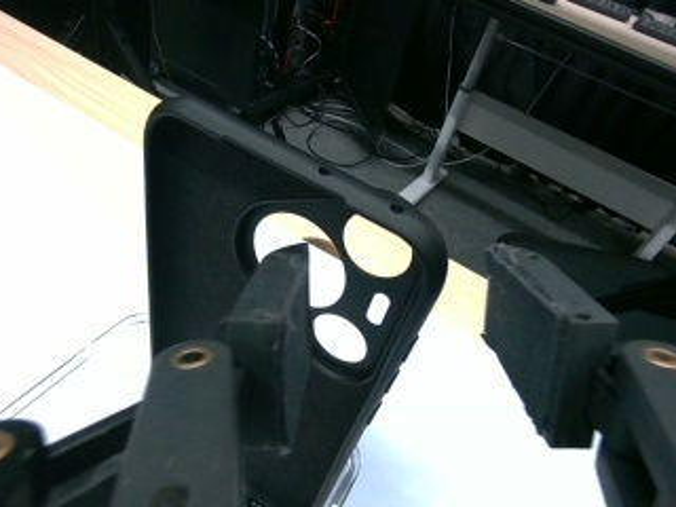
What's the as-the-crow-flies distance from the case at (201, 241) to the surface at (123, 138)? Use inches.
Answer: 12.0 inches
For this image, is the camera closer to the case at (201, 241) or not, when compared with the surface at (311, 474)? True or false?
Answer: True
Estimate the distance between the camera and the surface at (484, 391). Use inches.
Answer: 10.9 inches
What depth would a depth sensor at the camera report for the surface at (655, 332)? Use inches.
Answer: 26.9 inches
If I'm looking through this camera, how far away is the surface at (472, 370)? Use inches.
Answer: 11.2 inches
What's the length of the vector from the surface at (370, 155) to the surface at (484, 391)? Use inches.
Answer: 61.3 inches
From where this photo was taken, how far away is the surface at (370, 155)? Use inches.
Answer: 69.3 inches
